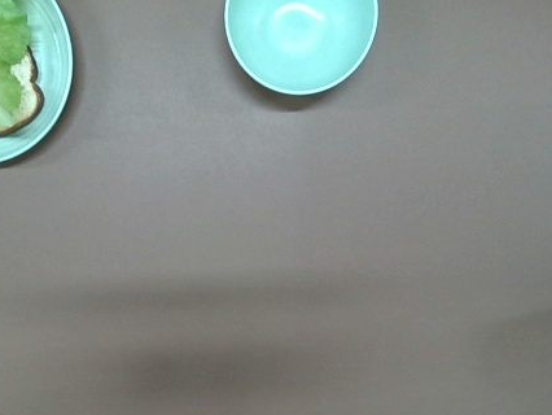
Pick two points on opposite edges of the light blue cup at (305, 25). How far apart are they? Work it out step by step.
Real span ≈ 13.4 cm
Edges: (226, 25), (376, 25)
Span in the image = 376 − 226 = 150 px
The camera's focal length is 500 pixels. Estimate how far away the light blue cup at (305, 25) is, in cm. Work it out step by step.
Distance = focal length × real span ÷ span in the image = 500 × 13.4 ÷ 150 = 44.7 cm
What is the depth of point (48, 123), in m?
0.493
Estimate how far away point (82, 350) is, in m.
0.551
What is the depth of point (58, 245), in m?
0.530
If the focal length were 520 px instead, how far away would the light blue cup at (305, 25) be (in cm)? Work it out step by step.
Distance = focal length × real span ÷ span in the image = 520 × 13.4 ÷ 150 = 46.5 cm
